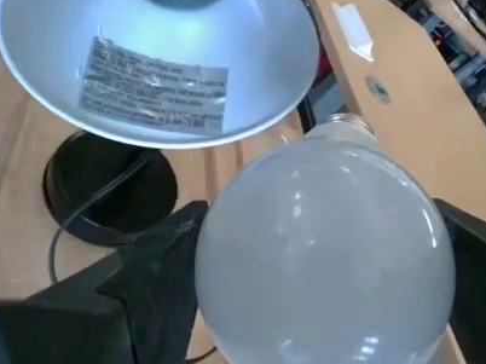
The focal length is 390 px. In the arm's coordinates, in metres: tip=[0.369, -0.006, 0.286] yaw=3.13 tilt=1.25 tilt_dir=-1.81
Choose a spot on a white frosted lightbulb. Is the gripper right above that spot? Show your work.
White frosted lightbulb: pixel (317, 259)
Spot straight below the gripper: (319, 219)
Offset right in the picture: about -0.013 m
Offset up in the picture: about -0.023 m
Picture right, in the arm's axes = (cos(yaw), sin(yaw)) = (cos(3.13), sin(3.13)) = (-1.000, 0.012)
Picture up, in the arm's axes = (-sin(yaw), cos(yaw)) = (-0.012, -1.000)
Move = offset right * picture right + offset up * picture up = -0.013 * (-1.000, 0.012) + (-0.023) * (-0.012, -1.000) = (0.013, 0.023) m
Target = tip + move = (0.369, -0.006) + (0.013, 0.023) = (0.382, 0.017) m
Length of the move = sqrt(0.013^2 + 0.023^2) = 0.026 m
Lined up (within 0.02 m)? 0.026 >= 0.02, so no
